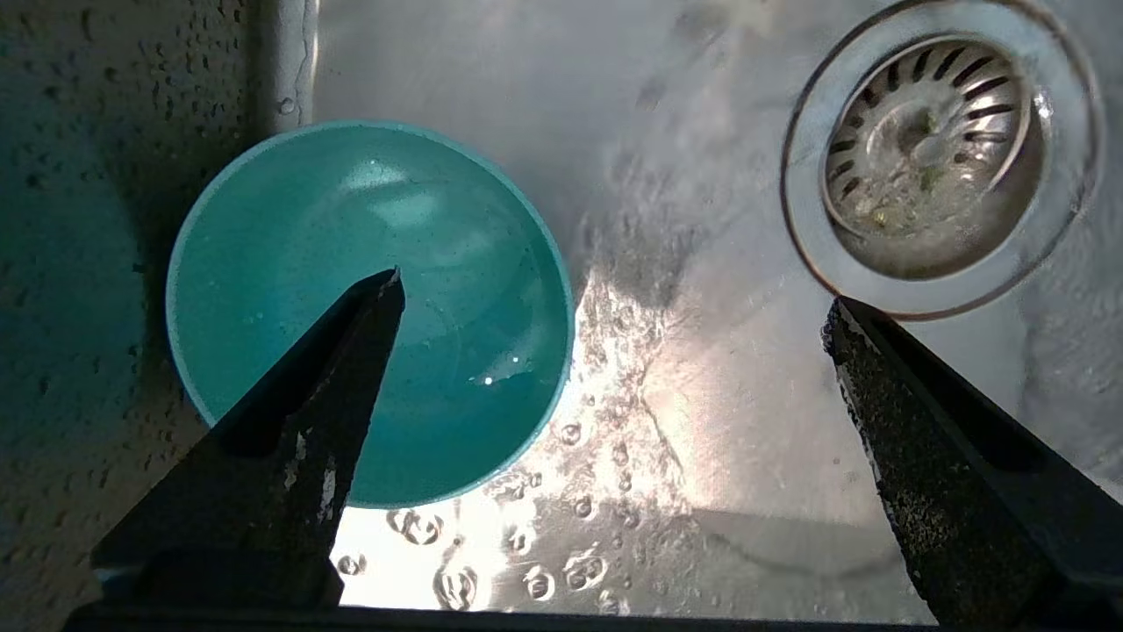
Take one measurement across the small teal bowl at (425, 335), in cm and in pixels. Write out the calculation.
Real span ≈ 11.2 cm
Endpoints: (194, 205), (553, 408)
Span in pixels = √((553 − 194)² + (408 − 205)²) = 412 px
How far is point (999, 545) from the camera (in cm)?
6.8
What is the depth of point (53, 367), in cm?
12.8
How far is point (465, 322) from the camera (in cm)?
21.0
